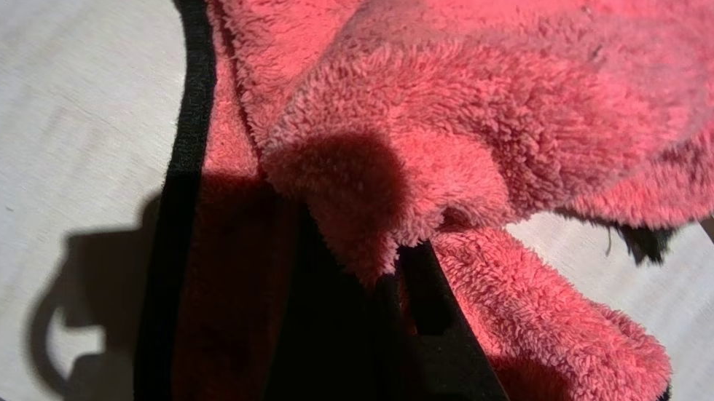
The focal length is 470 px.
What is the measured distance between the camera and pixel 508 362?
125mm

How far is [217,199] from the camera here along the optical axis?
12.1 centimetres

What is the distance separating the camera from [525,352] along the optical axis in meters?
0.125

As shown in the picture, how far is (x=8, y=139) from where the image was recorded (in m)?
0.128

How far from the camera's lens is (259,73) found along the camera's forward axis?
0.389 ft

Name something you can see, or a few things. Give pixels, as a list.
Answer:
- cloth (449, 92)

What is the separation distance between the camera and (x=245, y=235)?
122 millimetres

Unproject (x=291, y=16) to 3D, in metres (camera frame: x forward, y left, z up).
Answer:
(0.121, 0.017, 0.048)

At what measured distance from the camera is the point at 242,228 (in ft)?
0.400

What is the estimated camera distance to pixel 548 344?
0.124m
